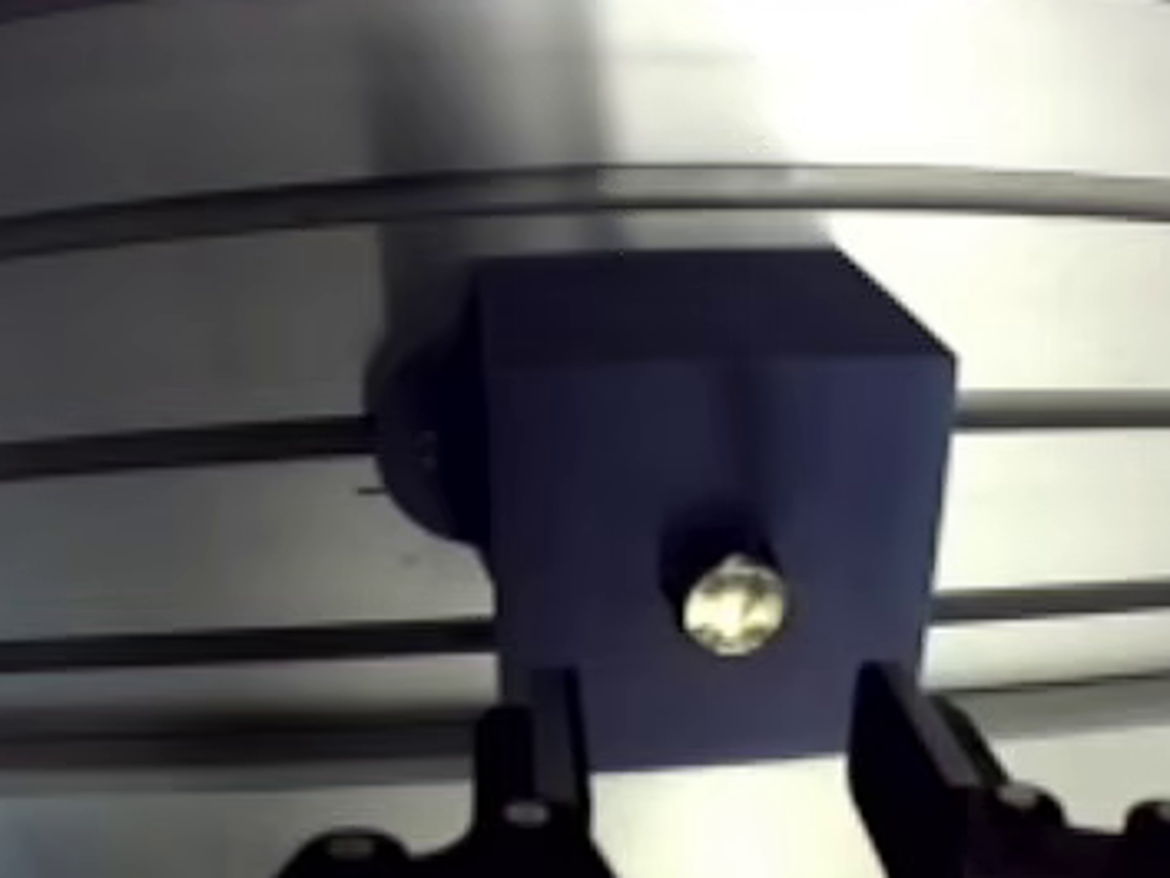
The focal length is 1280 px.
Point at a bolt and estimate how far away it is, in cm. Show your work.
Position in the image: (730, 601)
Endpoints: (701, 643), (774, 571)
Apparent span = √((774 − 701)² + (643 − 571)²) = 103 px
Physical span ≈ 1.6 cm
Depth = focal length × physical span ÷ apparent span = 1280 × 1.6 ÷ 103 = 19.9 cm
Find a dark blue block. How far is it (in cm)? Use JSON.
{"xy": [707, 419], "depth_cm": 19.1}
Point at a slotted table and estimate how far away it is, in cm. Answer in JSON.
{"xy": [28, 316], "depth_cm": 24.9}
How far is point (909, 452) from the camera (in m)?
0.19
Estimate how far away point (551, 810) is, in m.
0.14
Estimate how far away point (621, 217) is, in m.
0.24
